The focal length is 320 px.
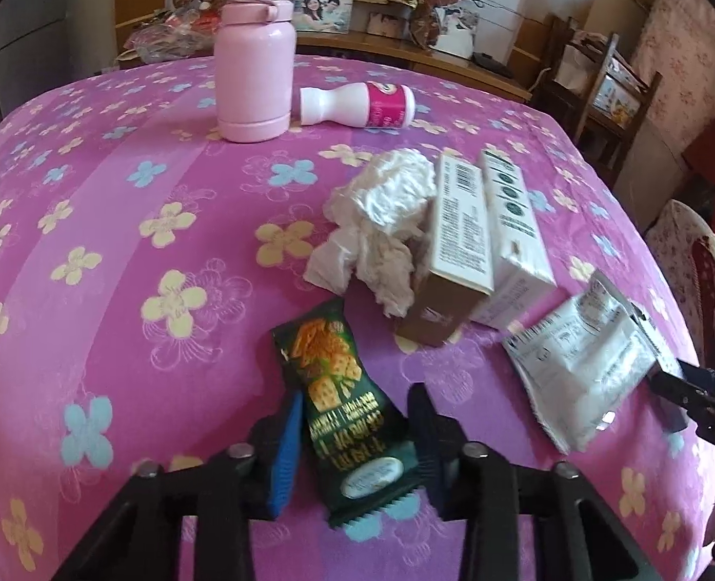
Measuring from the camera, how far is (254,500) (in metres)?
0.06

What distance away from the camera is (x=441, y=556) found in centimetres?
9.3

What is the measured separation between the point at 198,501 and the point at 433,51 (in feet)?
5.32

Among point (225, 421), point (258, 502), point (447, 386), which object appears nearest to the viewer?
point (258, 502)

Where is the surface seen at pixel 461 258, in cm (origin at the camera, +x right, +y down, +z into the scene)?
(4.2, -1.3, 12.2)

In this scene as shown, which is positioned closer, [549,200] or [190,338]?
[190,338]

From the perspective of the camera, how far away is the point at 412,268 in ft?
0.45

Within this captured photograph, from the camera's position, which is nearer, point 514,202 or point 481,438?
point 481,438

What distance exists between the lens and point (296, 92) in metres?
0.34

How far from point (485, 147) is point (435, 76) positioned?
103.8 centimetres

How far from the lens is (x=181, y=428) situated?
0.356 feet

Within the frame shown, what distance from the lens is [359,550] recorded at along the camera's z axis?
0.09 metres

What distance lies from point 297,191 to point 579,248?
0.836 feet

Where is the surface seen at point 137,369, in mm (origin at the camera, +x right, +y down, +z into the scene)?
(-104, 36, 119)

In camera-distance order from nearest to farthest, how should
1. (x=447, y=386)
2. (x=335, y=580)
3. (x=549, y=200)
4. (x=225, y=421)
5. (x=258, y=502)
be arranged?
(x=258, y=502) → (x=335, y=580) → (x=225, y=421) → (x=447, y=386) → (x=549, y=200)

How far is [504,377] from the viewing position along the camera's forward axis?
0.15 m

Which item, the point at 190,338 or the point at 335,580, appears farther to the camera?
the point at 190,338

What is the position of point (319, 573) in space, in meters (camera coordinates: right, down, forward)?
(-0.014, 0.107, 0.083)

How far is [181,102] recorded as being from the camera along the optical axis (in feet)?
1.00

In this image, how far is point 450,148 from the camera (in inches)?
11.79

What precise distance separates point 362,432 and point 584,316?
14.1 cm

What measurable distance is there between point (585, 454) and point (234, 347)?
199 millimetres

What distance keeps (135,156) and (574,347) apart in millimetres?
368
